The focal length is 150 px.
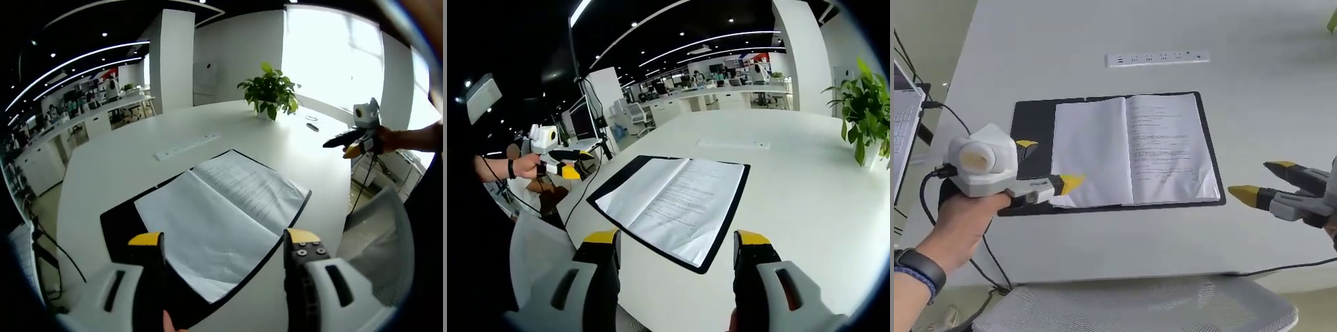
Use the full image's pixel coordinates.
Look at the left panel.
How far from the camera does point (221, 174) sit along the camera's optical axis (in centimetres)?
40.4

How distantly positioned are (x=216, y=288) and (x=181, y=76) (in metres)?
3.117

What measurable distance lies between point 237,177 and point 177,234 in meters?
0.223

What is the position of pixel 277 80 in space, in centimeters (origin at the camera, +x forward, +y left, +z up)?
(72.7, -32.9, 52.0)

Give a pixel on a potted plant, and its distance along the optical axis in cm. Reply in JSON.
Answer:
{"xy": [271, 88], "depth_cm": 74.6}

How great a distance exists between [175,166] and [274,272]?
395 mm

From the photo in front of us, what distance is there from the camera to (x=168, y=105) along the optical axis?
259.9 centimetres

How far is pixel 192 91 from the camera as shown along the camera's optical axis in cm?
281.3

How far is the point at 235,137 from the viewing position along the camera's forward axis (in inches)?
25.13

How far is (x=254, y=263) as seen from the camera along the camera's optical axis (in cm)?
21.2

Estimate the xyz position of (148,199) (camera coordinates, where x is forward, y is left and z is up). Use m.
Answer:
(0.326, 0.188, -0.084)

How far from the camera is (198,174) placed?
399 mm

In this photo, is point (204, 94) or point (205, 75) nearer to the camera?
point (205, 75)

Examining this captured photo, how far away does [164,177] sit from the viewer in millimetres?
404

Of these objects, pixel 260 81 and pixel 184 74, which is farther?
pixel 184 74

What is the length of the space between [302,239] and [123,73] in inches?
305.72

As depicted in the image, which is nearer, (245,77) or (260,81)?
(260,81)

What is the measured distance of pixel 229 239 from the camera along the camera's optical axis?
0.252 metres
